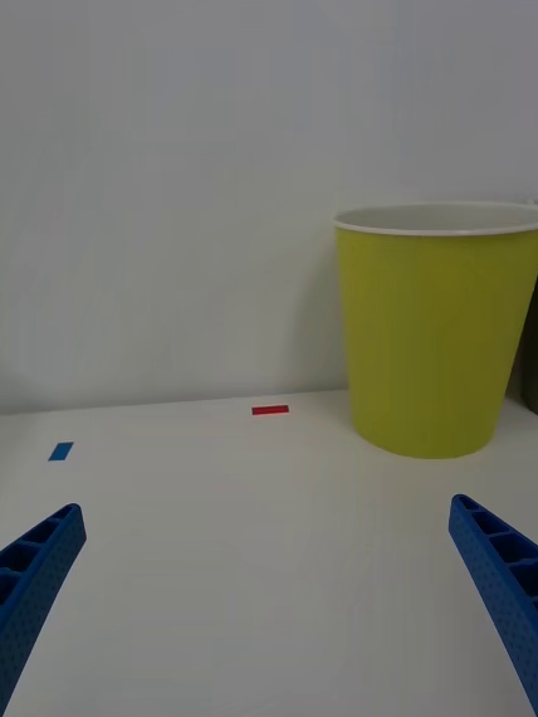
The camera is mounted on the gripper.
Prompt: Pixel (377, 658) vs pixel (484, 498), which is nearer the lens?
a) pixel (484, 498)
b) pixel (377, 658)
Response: b) pixel (377, 658)

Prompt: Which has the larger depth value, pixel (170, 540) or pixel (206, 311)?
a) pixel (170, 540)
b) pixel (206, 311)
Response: b) pixel (206, 311)

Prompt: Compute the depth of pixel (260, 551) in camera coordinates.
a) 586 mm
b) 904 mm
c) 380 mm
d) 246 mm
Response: c) 380 mm

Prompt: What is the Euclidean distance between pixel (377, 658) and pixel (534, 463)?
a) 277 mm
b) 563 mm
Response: a) 277 mm

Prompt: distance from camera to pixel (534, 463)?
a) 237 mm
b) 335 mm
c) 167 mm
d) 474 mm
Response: d) 474 mm

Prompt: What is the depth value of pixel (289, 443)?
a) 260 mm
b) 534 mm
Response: b) 534 mm

